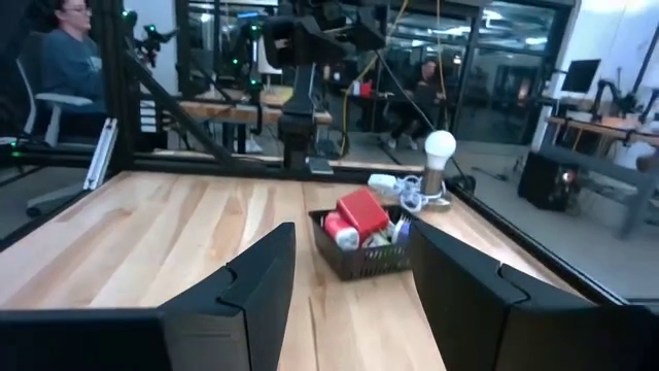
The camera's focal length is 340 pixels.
- What does the white bulb @ (440, 142) measure across? In cm, please.
= 5.4
- distance the white bulb @ (440, 142) and the black tray @ (367, 262)
In cm, please.
= 34.8
- Out of the white bulb @ (440, 142) and the black tray, which one is the farther away?
= white bulb
